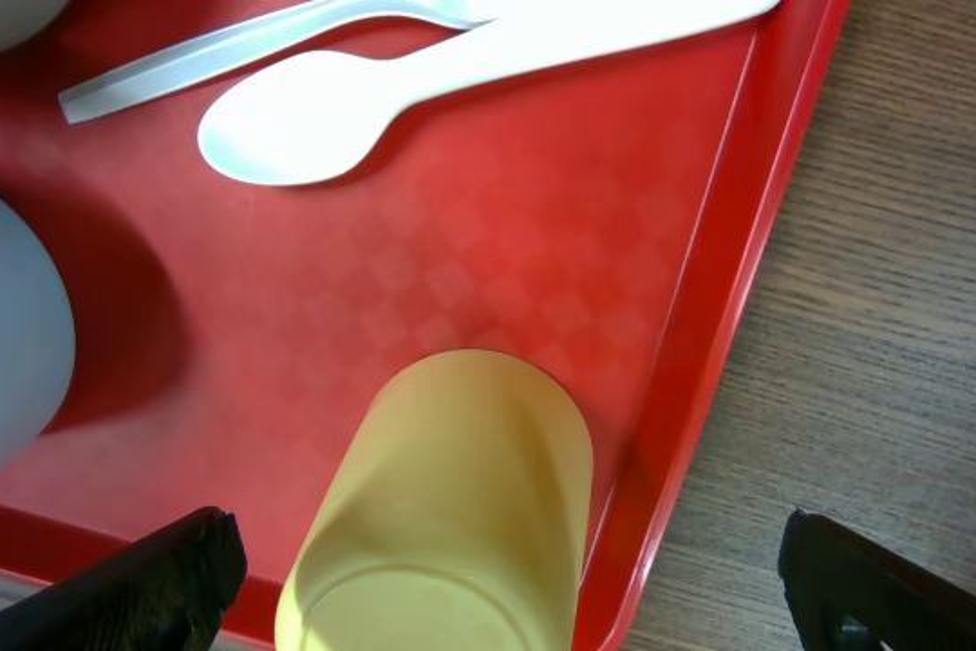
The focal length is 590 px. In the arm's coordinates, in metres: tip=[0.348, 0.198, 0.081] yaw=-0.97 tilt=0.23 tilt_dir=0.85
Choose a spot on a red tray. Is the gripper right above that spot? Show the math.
Red tray: pixel (543, 228)
Where the gripper would land: (519, 459)
Error right in the image ~ 0.004 m
Error up in the image ~ 0.046 m
Image right, in the arm's axes = (cos(yaw), sin(yaw)) = (cos(-0.97), sin(-0.97)) = (0.565, -0.825)
Image up, in the arm's axes = (-sin(yaw), cos(yaw)) = (0.825, 0.565)
Move = error right * image right + error up * image up = 0.004 * (0.565, -0.825) + 0.046 * (0.825, 0.565) = (0.040, 0.023) m
Target = tip + move = (0.348, 0.198) + (0.040, 0.023) = (0.388, 0.221) m
Distance to move = sqrt(0.040**2 + 0.023**2) = 0.046 m
Lined up (within 0.02 m)? 0.046 >= 0.02, so no
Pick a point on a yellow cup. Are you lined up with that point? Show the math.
Yellow cup: pixel (438, 566)
Where the gripper would land: (519, 459)
Error right in the image ~ -0.012 m
Error up in the image ~ -0.007 m
Image right, in the arm's axes = (cos(yaw), sin(yaw)) = (cos(-0.97), sin(-0.97)) = (0.565, -0.825)
Image up, in the arm's axes = (-sin(yaw), cos(yaw)) = (0.825, 0.565)
Move = error right * image right + error up * image up = -0.012 * (0.565, -0.825) + (-0.007) * (0.825, 0.565) = (-0.013, 0.006) m
Target = tip + move = (0.348, 0.198) + (-0.013, 0.006) = (0.335, 0.204) m
Distance to move = sqrt((-0.013)**2 + 0.006**2) = 0.014 m
Lined up (within 0.02 m)? 0.014 < 0.02, so yes
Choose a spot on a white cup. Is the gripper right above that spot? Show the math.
White cup: pixel (4, 310)
Where the gripper would land: (519, 459)
Error right in the image ~ -0.138 m
Error up in the image ~ 0.025 m
Image right, in the arm's axes = (cos(yaw), sin(yaw)) = (cos(-0.97), sin(-0.97)) = (0.565, -0.825)
Image up, in the arm's axes = (-sin(yaw), cos(yaw)) = (0.825, 0.565)
Move = error right * image right + error up * image up = -0.138 * (0.565, -0.825) + 0.025 * (0.825, 0.565) = (-0.057, 0.128) m
Target = tip + move = (0.348, 0.198) + (-0.057, 0.128) = (0.291, 0.326) m
Distance to move = sqrt((-0.057)**2 + 0.128**2) = 0.140 m
Lined up (within 0.02 m)? 0.140 >= 0.02, so no
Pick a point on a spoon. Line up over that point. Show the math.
Spoon: pixel (297, 123)
Where the gripper would land: (519, 459)
Error right in the image ~ -0.064 m
Error up in the image ~ 0.074 m
Image right, in the arm's axes = (cos(yaw), sin(yaw)) = (cos(-0.97), sin(-0.97)) = (0.565, -0.825)
Image up, in the arm's axes = (-sin(yaw), cos(yaw)) = (0.825, 0.565)
Move = error right * image right + error up * image up = -0.064 * (0.565, -0.825) + 0.074 * (0.825, 0.565) = (0.025, 0.095) m
Target = tip + move = (0.348, 0.198) + (0.025, 0.095) = (0.373, 0.293) m
Distance to move = sqrt(0.025**2 + 0.095**2) = 0.098 m
Lined up already (within 0.02 m)? 0.098 >= 0.02, so no
